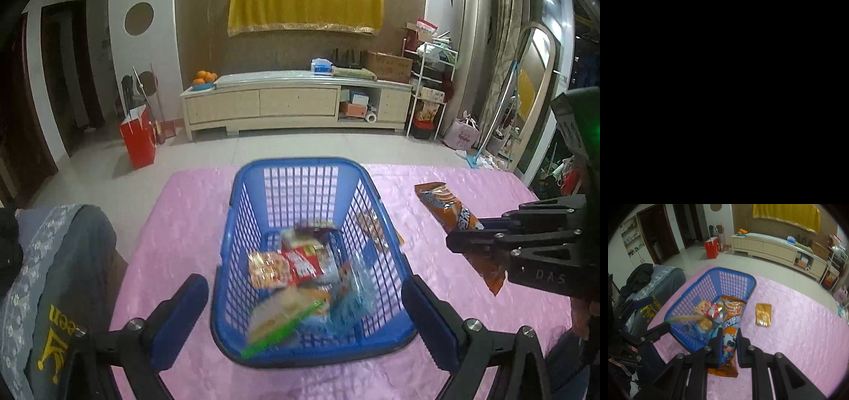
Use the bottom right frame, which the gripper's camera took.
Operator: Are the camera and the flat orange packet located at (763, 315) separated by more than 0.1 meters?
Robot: Yep
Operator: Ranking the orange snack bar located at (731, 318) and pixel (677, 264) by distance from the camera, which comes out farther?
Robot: I'd go with pixel (677, 264).
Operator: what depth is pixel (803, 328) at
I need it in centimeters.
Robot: Close to 26.9 centimeters.
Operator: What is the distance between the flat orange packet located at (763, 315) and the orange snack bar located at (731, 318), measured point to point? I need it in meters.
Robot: About 0.240 meters, straight-line.
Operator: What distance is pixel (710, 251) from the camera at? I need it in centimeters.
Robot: Approximately 139.8 centimeters.
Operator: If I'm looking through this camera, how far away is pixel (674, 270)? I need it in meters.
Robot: I'd estimate 0.662 meters.
